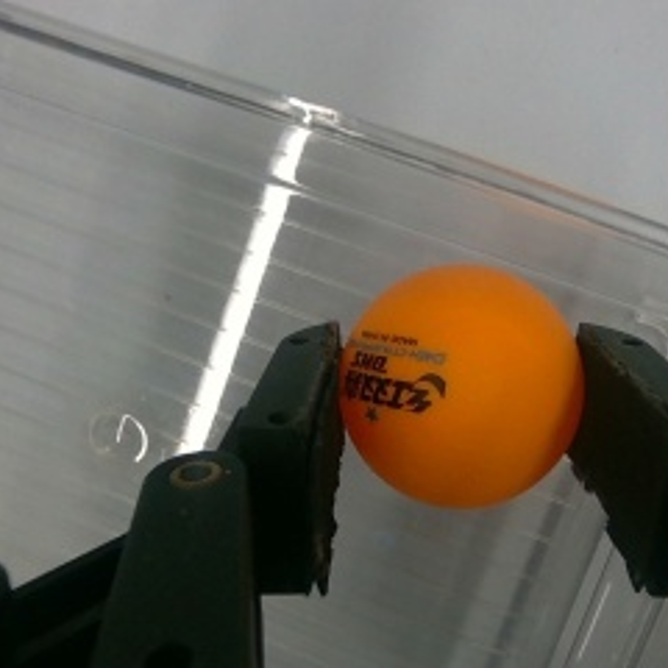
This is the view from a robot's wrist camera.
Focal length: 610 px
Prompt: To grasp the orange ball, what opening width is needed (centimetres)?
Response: 3.3 centimetres

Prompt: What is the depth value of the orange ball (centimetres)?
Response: 7.4 centimetres

